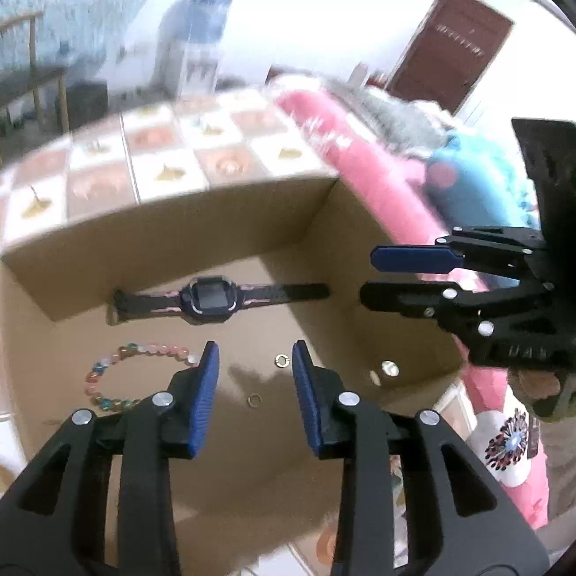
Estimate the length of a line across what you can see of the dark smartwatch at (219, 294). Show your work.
True size ~ 4.4 cm
Opposite edges: (219, 276), (219, 321)
Apparent size = 321 - 276 = 45 px
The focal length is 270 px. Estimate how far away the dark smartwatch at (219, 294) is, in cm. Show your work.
Depth = focal length * true size / apparent size = 270 * 4.4 / 45 = 26.4 cm
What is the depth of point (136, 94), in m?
1.257
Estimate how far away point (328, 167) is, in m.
0.413
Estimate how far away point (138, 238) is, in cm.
18.4
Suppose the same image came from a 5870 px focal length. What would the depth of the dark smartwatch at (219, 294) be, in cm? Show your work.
Depth = focal length * true size / apparent size = 5870 * 4.4 / 45 = 574.0 cm
